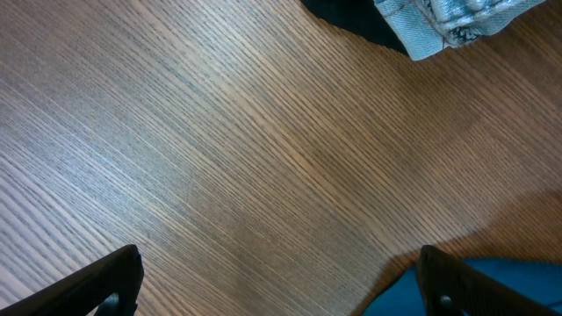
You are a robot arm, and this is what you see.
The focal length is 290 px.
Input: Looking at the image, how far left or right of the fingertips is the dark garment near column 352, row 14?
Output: Best guess: 3.9 centimeters to the right.
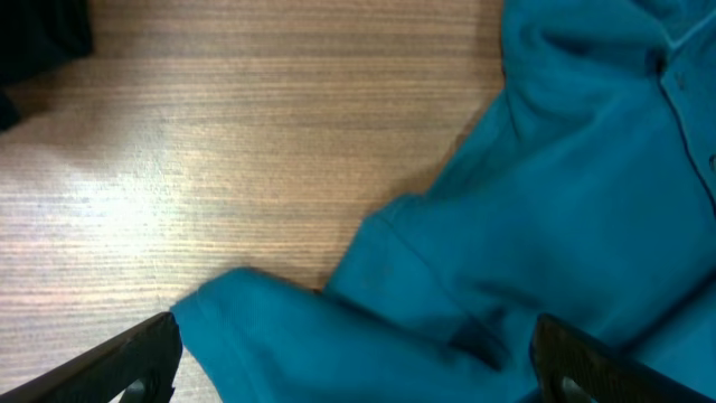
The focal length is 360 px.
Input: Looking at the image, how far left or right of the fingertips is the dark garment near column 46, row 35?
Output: Best guess: 14.9 centimeters to the left.
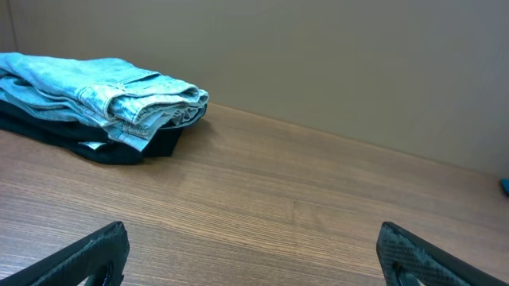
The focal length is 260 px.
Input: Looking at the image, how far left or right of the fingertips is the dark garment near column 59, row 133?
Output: Best guess: 26.6 centimeters to the left.
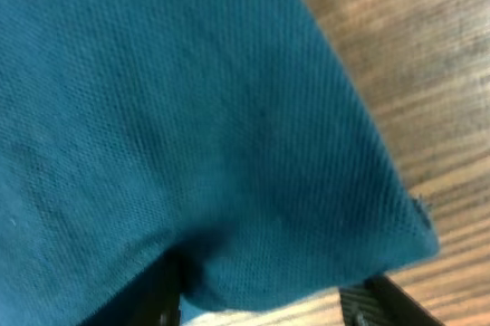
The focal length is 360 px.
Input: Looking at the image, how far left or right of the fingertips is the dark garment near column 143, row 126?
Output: Best guess: 2.5 centimeters to the left.
